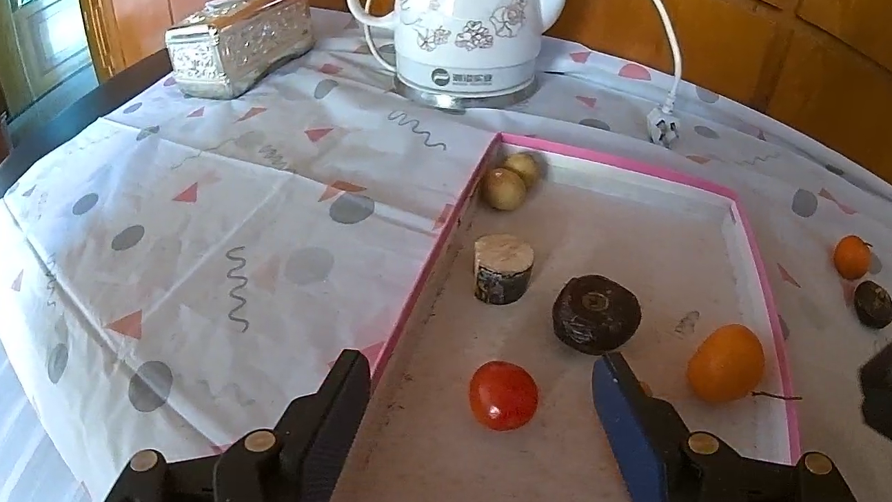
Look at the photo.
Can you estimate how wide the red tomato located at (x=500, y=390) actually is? 2.8 cm
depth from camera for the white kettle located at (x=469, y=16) 32.9 cm
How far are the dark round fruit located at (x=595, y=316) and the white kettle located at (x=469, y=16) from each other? 27.5 cm
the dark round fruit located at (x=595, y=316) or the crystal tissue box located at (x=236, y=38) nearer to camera the dark round fruit
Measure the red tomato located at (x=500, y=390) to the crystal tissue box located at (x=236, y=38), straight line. 44.9 cm
